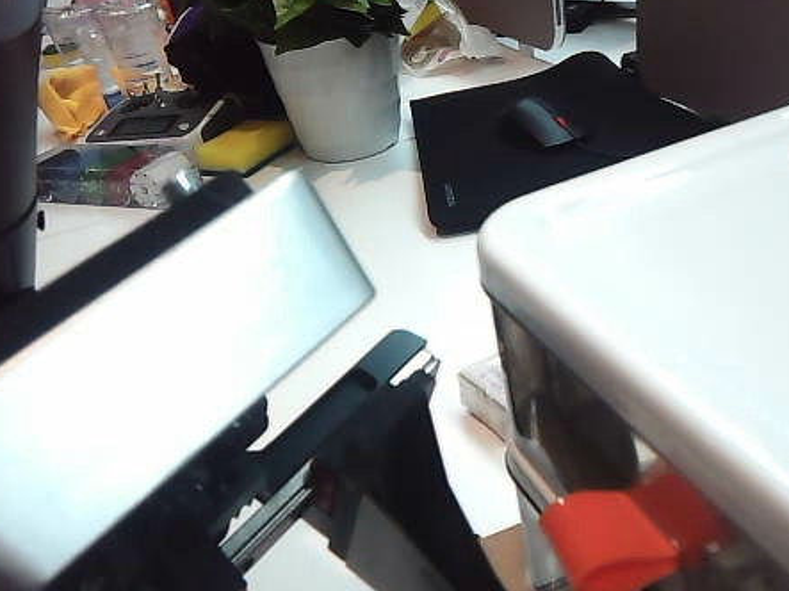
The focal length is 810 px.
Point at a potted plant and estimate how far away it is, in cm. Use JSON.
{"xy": [321, 11], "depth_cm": 82.4}
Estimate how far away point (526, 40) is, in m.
1.201
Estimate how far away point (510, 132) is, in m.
0.870
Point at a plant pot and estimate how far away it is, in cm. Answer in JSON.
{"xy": [337, 88], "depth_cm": 89.0}
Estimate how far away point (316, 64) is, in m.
0.869
